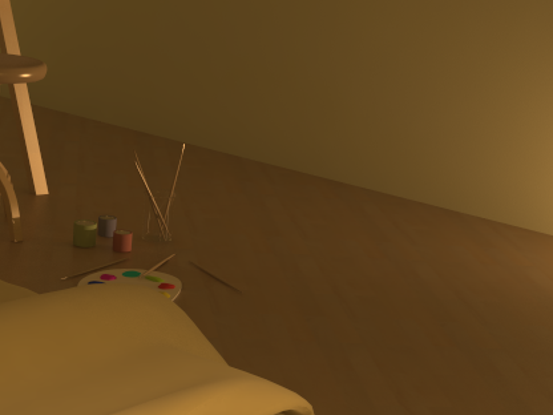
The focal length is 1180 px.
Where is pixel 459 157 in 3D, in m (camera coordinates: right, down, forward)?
(0.72, -0.20, 4.66)

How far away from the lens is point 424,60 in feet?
15.4

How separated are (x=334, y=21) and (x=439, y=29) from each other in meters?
0.49

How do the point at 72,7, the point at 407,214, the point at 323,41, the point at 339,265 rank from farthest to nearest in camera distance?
the point at 72,7
the point at 323,41
the point at 407,214
the point at 339,265

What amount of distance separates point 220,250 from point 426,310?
754 millimetres

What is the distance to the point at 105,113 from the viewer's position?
18.9ft

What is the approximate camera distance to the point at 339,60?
4929 mm

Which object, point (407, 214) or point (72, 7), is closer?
point (407, 214)

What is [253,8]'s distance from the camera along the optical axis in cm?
515

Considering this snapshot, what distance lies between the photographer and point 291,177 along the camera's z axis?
5.00 m

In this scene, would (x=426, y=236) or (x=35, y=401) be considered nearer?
(x=35, y=401)

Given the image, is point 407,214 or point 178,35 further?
point 178,35

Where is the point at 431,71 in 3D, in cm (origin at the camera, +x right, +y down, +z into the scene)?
(61, -54, 468)

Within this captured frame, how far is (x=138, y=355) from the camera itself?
1.79 metres

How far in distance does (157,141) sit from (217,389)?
3.92 m

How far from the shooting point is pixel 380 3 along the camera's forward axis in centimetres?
477

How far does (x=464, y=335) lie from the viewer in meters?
3.28

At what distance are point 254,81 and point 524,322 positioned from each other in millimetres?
2134

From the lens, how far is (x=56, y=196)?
14.2 feet

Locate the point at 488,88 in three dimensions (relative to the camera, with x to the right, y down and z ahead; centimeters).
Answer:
(81, -45, 455)

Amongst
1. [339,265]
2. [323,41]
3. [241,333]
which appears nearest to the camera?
[241,333]

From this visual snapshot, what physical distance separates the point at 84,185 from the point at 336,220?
3.22 ft

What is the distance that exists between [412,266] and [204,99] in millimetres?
1824
